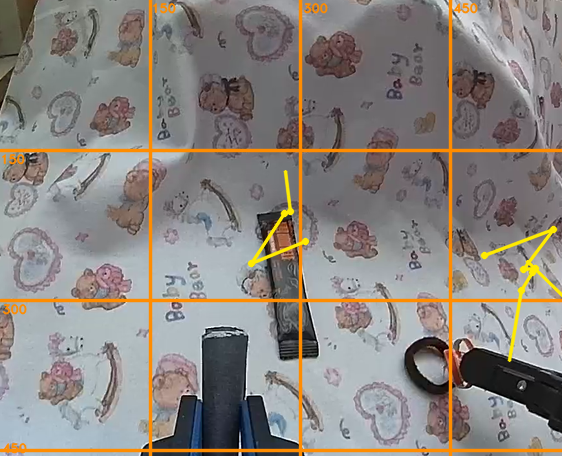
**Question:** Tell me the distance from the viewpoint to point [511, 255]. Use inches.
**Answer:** 12.2 inches

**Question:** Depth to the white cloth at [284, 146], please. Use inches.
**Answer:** 10.1 inches

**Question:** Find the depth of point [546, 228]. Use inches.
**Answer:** 13.4 inches

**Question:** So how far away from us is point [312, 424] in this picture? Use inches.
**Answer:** 7.1 inches

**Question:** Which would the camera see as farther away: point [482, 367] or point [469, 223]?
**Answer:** point [469, 223]

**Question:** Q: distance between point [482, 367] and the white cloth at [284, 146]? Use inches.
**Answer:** 7.0 inches

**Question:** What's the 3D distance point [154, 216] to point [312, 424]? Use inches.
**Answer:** 6.0 inches

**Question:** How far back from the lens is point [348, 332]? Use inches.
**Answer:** 8.7 inches

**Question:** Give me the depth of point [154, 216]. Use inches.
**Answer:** 9.3 inches

